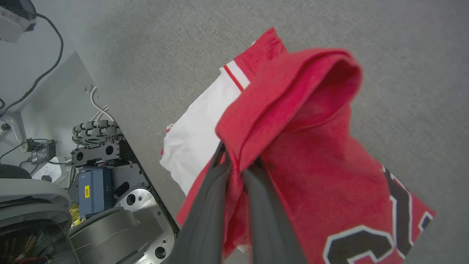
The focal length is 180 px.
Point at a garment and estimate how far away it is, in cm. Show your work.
Location: (191, 142)
Endpoints: (169, 171), (268, 30)
Size in pixels = √((268 − 169)² + (171 − 30)²) = 172 px
Physical size ≈ 17.5 cm
Distance from the camera = focal length × physical size / size in pixels = 180 × 17.5 / 172 = 18.3 cm
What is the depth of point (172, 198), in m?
0.210
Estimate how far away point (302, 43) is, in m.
0.188
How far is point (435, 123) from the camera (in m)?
0.148
